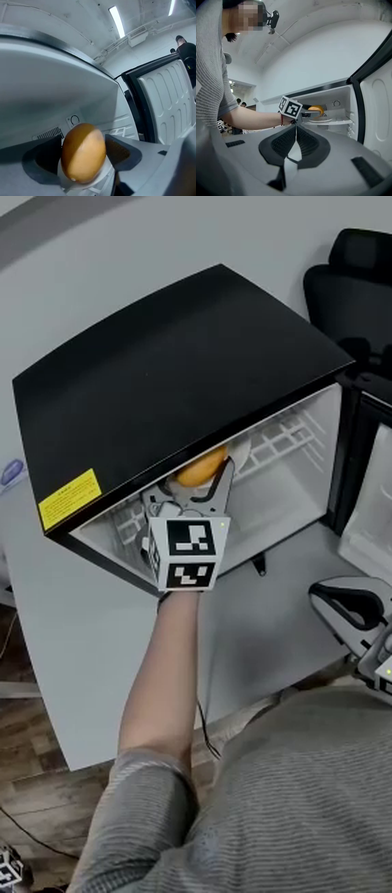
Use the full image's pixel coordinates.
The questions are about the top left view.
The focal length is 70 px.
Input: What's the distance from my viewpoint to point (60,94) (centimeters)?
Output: 6.4 cm
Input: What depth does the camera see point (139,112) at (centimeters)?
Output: 21.9 cm
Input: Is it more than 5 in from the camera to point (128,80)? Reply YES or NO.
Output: YES
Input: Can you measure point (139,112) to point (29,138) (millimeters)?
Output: 360 mm
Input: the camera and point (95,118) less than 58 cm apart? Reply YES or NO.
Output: YES
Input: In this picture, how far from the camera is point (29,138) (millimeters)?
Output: 100 mm
